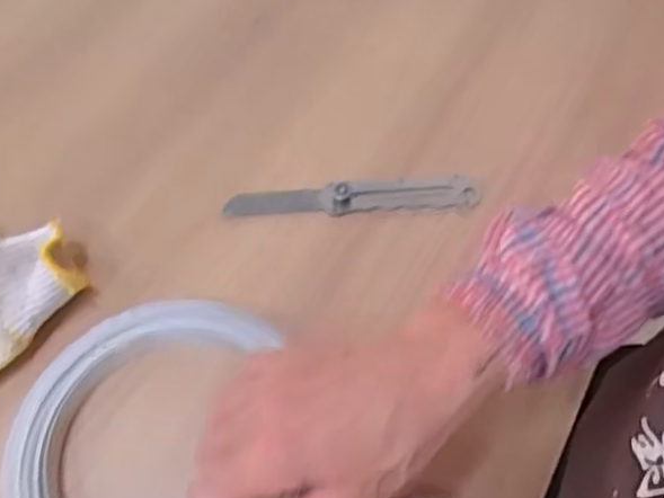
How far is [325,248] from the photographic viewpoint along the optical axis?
51.3cm

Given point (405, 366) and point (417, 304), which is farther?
point (417, 304)

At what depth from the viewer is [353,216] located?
0.521 m

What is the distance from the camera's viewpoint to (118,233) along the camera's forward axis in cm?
52.9

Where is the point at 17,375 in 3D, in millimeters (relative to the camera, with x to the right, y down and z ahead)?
(-205, 81, 466)

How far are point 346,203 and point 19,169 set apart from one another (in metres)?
0.260

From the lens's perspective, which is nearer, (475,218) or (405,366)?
(405,366)

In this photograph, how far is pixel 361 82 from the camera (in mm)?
594

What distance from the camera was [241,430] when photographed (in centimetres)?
35.7

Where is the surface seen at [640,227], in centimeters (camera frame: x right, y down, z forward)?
(15.7, -1.2, 34.6)

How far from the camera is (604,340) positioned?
0.361 meters

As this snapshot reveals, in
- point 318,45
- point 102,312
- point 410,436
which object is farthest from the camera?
point 318,45

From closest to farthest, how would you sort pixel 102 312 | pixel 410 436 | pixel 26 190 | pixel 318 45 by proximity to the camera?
pixel 410 436, pixel 102 312, pixel 26 190, pixel 318 45

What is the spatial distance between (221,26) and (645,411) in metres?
0.456

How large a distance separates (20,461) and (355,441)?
0.689 feet

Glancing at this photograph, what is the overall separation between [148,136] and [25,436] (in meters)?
0.243

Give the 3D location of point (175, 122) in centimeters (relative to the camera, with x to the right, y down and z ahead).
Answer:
(-12.6, -10.4, 55.6)

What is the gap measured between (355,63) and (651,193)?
1.053 feet

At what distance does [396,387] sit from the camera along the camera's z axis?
0.340 meters

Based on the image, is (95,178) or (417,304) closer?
(417,304)

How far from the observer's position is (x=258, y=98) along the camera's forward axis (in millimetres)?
571

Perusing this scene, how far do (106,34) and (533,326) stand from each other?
0.430 m

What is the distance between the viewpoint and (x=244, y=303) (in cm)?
49.5
